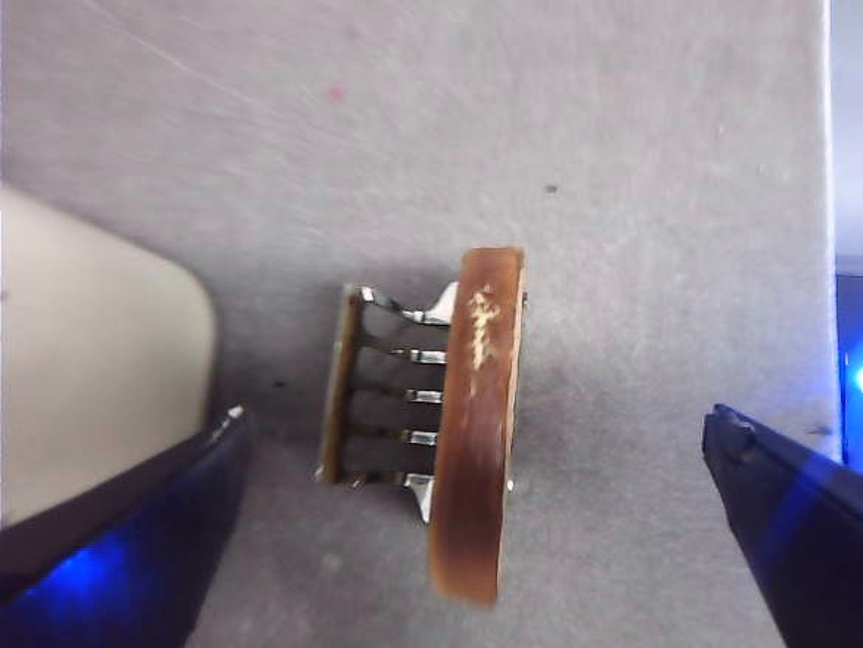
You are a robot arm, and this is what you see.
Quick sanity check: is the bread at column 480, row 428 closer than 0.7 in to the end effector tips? No
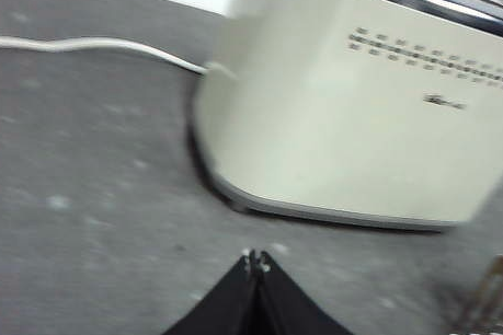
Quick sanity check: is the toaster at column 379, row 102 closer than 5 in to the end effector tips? No
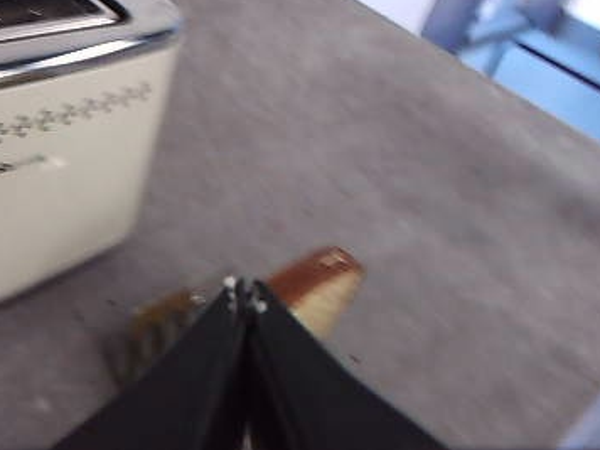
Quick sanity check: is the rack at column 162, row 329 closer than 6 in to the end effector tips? No
